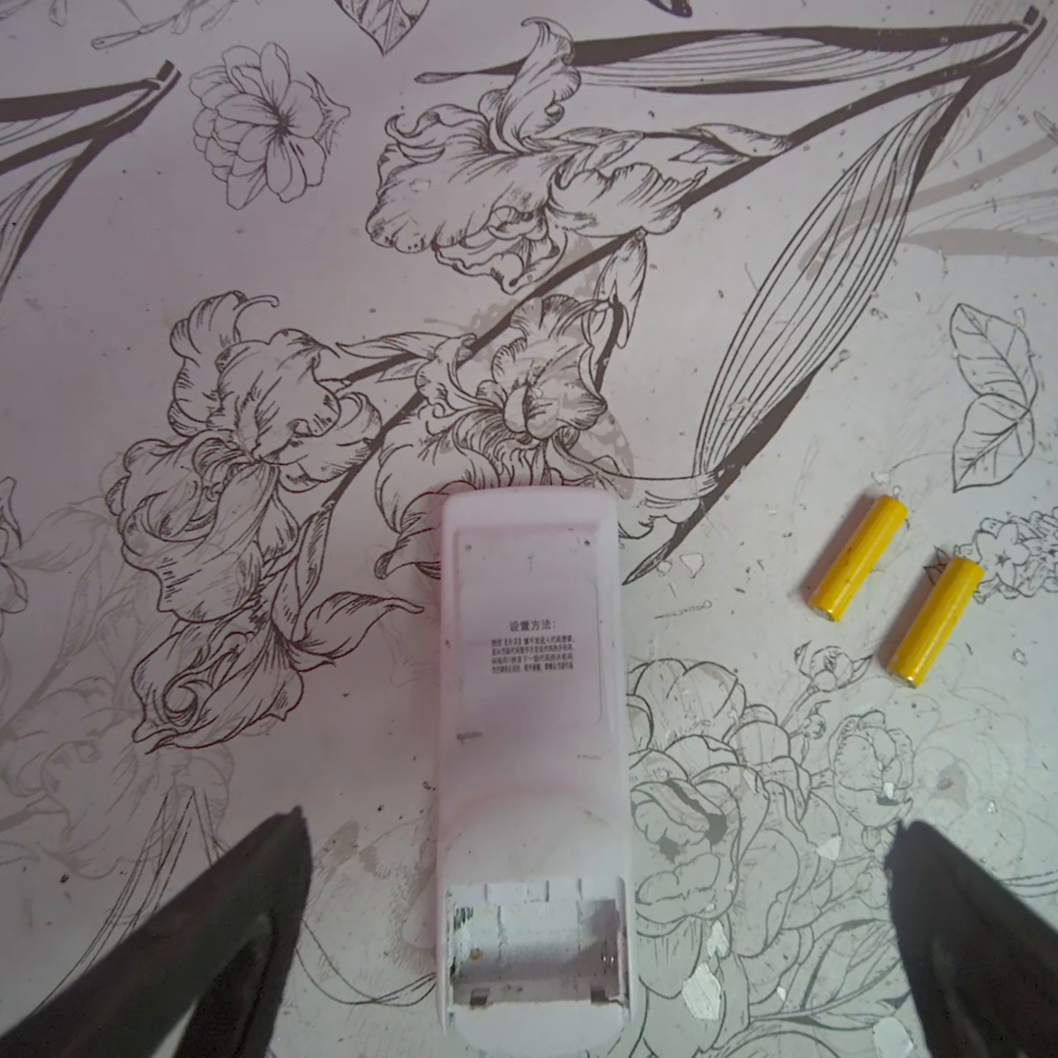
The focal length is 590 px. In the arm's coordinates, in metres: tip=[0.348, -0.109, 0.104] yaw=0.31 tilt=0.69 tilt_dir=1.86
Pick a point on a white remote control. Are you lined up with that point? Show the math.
White remote control: pixel (532, 697)
Going straight down, the gripper lands at: (584, 770)
Error right in the image ≈ -0.016 m
Error up in the image ≈ 0.020 m
Image right, in the arm's axes = (cos(yaw), sin(yaw)) = (cos(0.31), sin(0.31)) = (0.952, 0.305)
Image up, in the arm's axes = (-sin(yaw), cos(yaw)) = (-0.305, 0.952)
Move = error right × image right + error up × image up = -0.016 × (0.952, 0.305) + 0.020 × (-0.305, 0.952) = (-0.021, 0.014) m
Target = tip + move = (0.348, -0.109) + (-0.021, 0.014) = (0.327, -0.095) m
Distance to move = √((-0.021)² + 0.014²) = 0.025 m
Lined up (within 0.02 m)? 0.025 ≥ 0.02, so no
